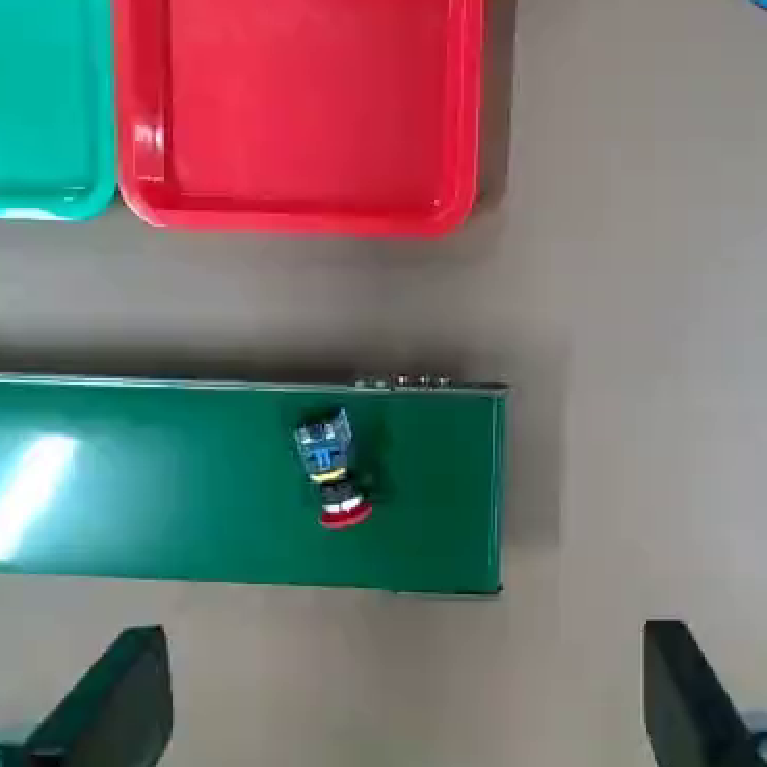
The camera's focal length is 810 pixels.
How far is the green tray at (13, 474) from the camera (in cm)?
61.9
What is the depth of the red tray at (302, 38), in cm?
57.6
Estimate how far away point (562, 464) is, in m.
0.648
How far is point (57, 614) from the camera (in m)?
0.688
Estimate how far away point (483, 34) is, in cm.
56.4
